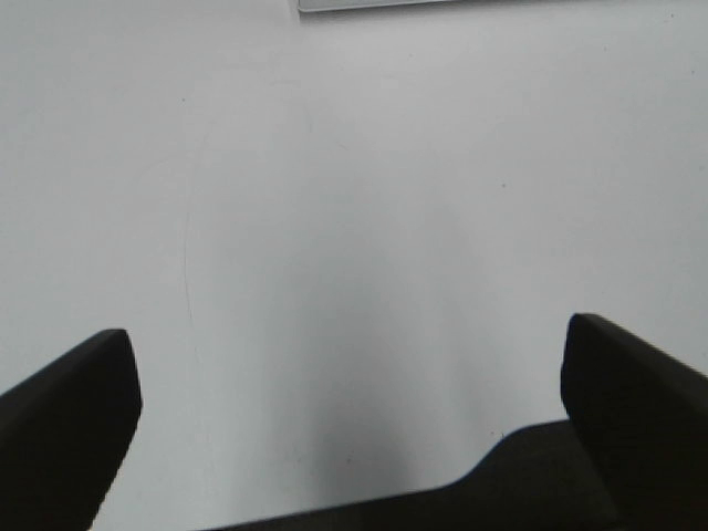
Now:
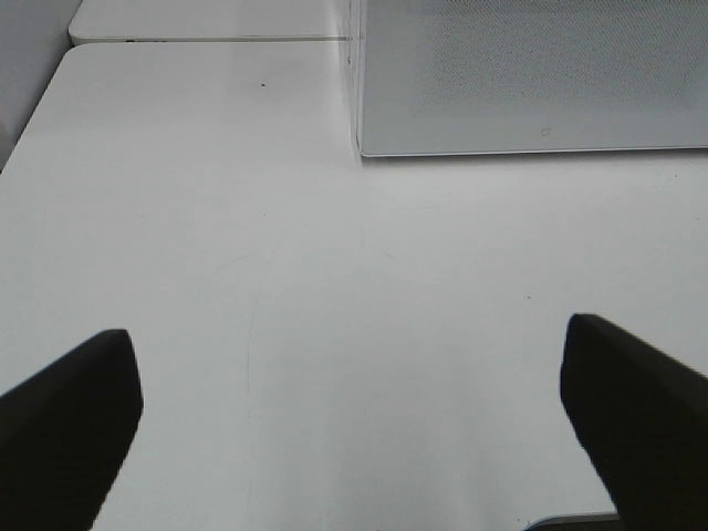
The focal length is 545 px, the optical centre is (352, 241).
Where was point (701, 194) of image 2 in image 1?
[697, 37]
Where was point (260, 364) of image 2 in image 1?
[201, 297]
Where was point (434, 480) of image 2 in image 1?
[404, 409]
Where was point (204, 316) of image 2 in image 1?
[124, 243]
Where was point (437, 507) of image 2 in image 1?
[408, 436]
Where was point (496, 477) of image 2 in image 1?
[468, 398]
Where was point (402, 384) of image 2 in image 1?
[364, 305]
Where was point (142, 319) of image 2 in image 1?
[47, 252]
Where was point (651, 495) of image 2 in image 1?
on the gripper
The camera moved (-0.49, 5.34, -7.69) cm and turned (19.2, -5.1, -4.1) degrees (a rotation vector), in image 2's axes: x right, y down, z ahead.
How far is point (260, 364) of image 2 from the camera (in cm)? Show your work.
Match in image 1: (201, 297)
Lens distortion: small
Corrected for the turn = (201, 297) rotated by (-19.2, 5.1, 4.1) degrees = (230, 482)
Parallax in y = 482 - 364 = 118 px
Pixels from centre = 482 - 241 = 241 px
Depth = (focal length · move down - pixels from centre · move ahead) / parallax = (545 · 5.34 - 241 · (-7.69)) / 118 = (2910.3 - (-1853.29)) / 118 = 4763.59 / 118 = 40.4 cm
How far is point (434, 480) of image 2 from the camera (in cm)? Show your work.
Match in image 1: (404, 409)
Lens distortion: small
Corrected for the turn = (404, 409) rotated by (-19.2, 5.1, 4.1) degrees = (446, 652)
Parallax in y = 652 - 480 = 172 px
Pixels from centre = 652 - 241 = 411 px
Depth = (focal length · move down - pixels from centre · move ahead) / parallax = (545 · 5.34 - 411 · (-7.69)) / 172 = (2910.3 - (-3160.59)) / 172 = 6070.89 / 172 = 35.3 cm
